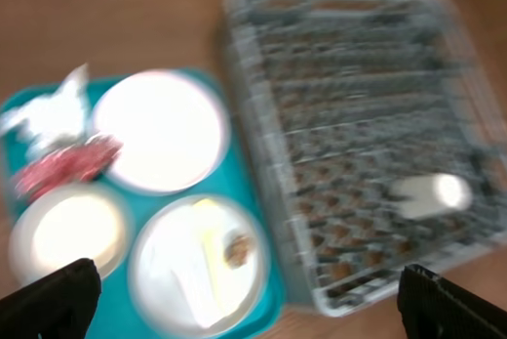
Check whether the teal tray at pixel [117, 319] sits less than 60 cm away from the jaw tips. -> yes
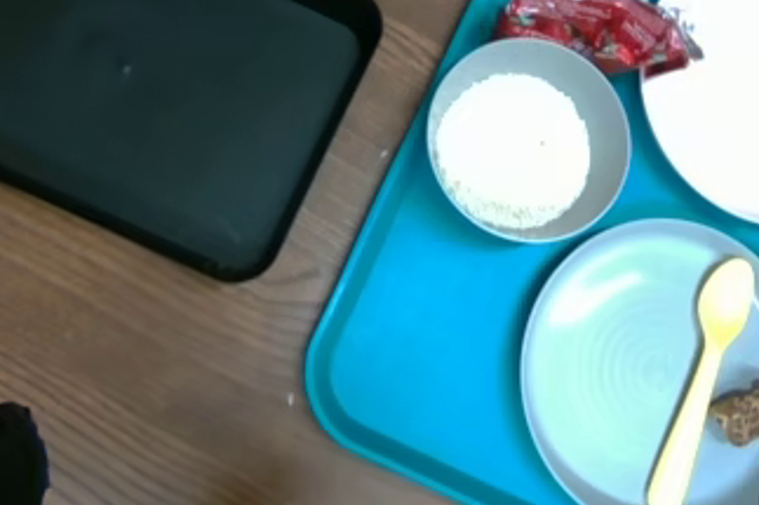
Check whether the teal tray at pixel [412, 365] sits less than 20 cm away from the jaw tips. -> no
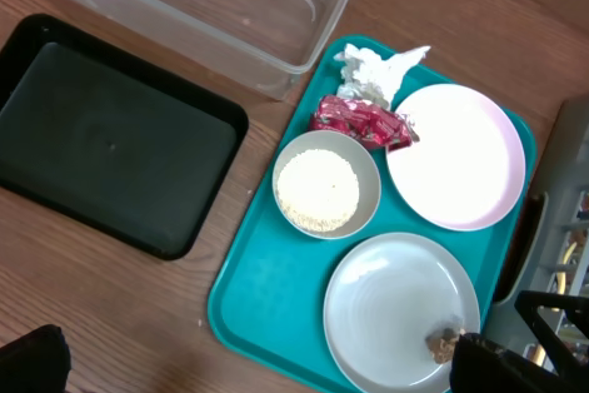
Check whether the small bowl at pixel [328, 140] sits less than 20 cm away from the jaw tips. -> no
